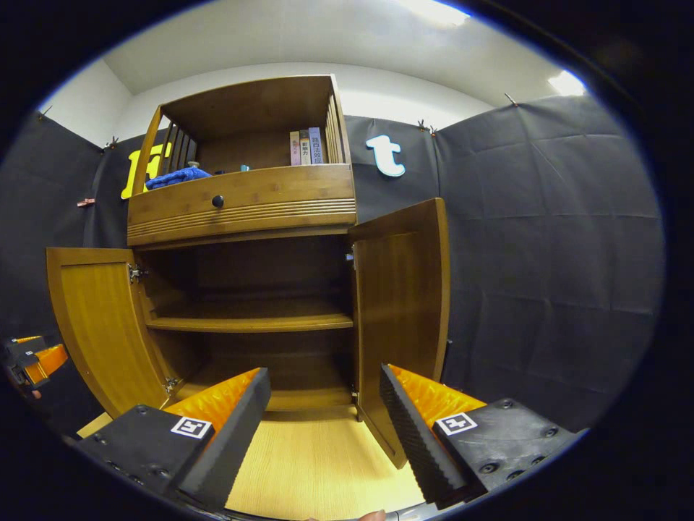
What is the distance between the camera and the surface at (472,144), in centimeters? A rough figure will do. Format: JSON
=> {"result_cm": 96}
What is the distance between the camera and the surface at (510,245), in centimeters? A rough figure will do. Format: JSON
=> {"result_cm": 84}
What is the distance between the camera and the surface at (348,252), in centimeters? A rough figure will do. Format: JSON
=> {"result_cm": 48}
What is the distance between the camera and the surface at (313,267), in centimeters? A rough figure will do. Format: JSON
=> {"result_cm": 85}
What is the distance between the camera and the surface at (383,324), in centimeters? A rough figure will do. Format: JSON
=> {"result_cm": 35}
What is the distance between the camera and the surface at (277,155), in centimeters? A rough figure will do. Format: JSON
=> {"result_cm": 79}
